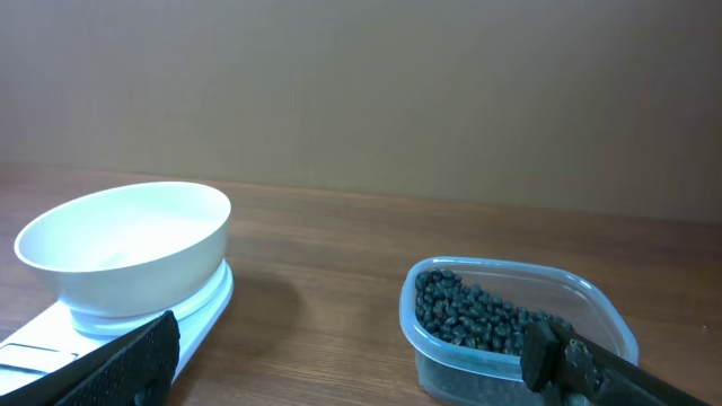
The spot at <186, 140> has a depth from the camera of 0.664 meters.
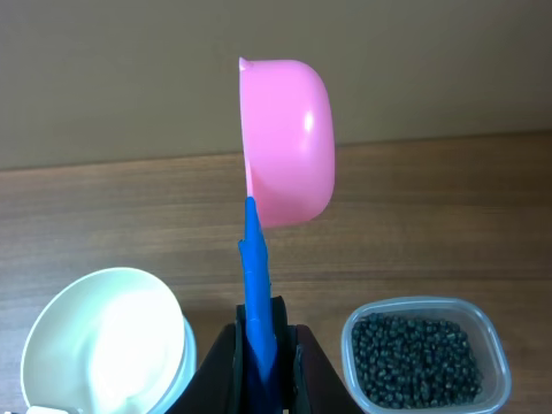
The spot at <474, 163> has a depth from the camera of 0.600 meters.
